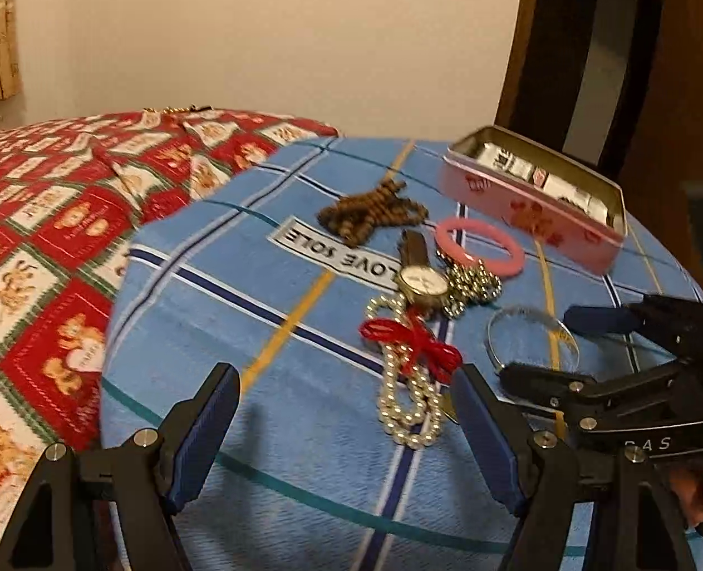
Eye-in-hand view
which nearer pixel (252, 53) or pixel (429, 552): Pixel (429, 552)
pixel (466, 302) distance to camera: 21 cm
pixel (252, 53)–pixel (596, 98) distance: 281 cm
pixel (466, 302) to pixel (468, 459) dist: 10 cm
